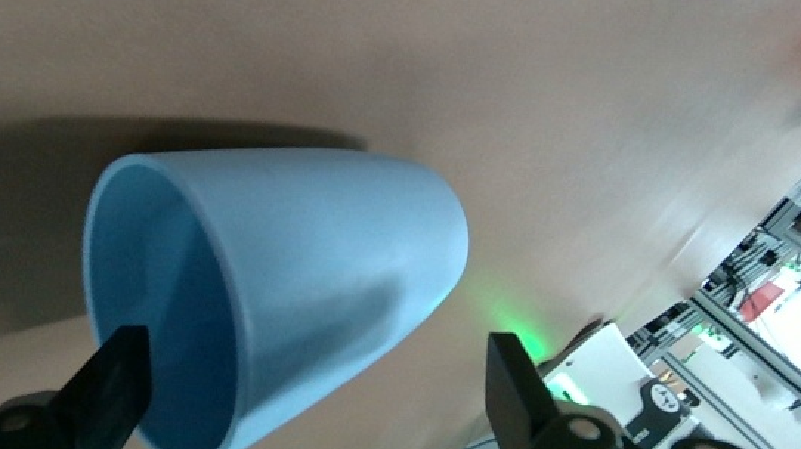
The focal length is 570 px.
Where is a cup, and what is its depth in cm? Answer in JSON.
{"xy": [308, 279], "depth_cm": 13.0}
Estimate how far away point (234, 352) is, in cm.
17.6
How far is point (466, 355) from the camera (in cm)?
49.9
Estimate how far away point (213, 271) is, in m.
0.18
